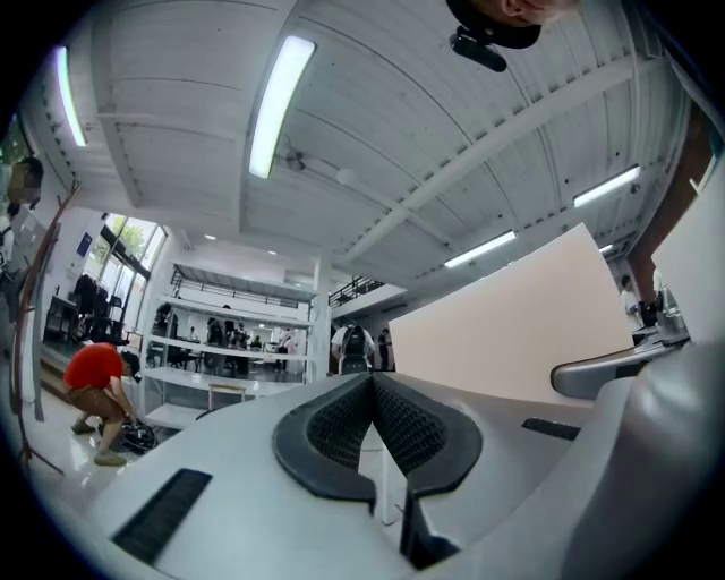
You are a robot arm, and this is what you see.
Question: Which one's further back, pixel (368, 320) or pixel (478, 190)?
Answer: pixel (368, 320)

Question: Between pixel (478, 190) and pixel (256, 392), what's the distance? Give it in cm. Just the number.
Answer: 356

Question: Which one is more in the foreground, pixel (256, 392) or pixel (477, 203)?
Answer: pixel (256, 392)

